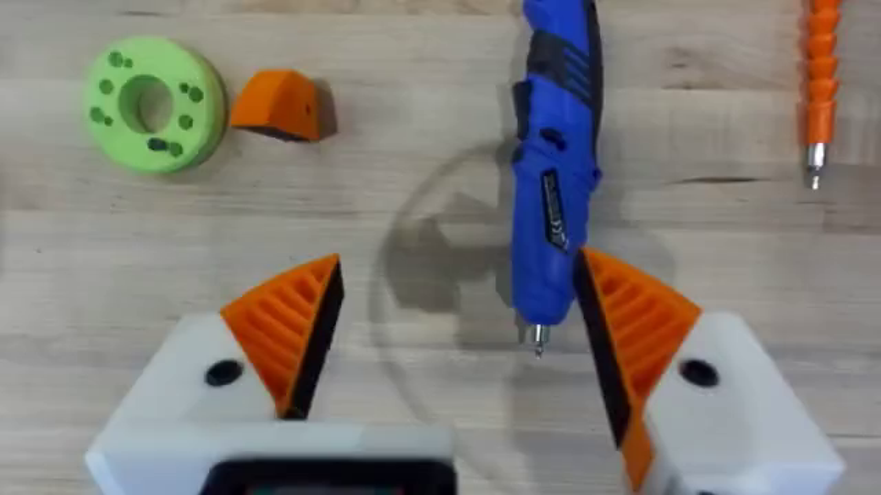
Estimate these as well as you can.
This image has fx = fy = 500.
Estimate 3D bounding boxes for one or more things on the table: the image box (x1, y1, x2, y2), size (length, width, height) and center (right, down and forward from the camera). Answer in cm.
1. orange plastic part: [231, 70, 321, 142]; [3.9, 2.4, 8.9]; [-9.3, -8.4, 30.3] cm
2. green plastic ring: [85, 37, 226, 173]; [9.0, 8.6, 2.2]; [-19.0, -9.5, 34.3] cm

